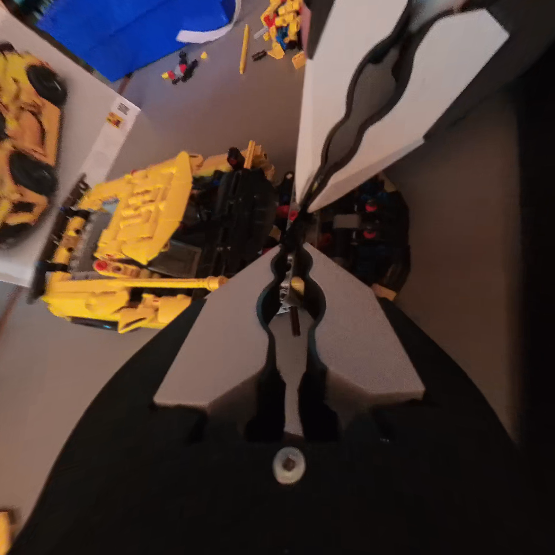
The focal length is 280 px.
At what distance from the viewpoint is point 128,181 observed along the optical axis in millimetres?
182

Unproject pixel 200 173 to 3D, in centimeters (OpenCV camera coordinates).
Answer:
(-5.3, -7.3, 19.8)

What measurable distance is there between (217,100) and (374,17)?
0.250m

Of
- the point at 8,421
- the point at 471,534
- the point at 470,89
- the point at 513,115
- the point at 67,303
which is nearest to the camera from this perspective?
the point at 471,534

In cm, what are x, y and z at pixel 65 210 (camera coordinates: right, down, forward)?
(-17.2, -5.5, 24.0)

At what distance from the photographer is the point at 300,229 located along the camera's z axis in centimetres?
15.0

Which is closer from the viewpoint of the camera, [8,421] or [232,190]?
[232,190]

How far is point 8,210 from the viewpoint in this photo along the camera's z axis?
308mm

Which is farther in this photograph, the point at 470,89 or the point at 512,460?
the point at 470,89

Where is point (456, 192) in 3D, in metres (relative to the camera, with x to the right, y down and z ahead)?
(0.100, -0.048, 0.147)

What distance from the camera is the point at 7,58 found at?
1.026 feet

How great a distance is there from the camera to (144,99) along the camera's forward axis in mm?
405

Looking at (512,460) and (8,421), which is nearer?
(512,460)

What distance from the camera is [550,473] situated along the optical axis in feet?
0.289

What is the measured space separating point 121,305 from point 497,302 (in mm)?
200

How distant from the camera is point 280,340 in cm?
17.0

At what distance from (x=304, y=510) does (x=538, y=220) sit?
0.143 metres

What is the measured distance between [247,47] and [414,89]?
0.297 metres

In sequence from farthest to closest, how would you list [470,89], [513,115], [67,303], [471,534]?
[67,303] → [513,115] → [470,89] → [471,534]

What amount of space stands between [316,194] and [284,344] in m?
0.089

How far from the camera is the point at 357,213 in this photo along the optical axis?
14.3 cm

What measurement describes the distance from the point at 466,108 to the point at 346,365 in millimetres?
112

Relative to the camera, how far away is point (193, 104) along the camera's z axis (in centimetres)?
32.9
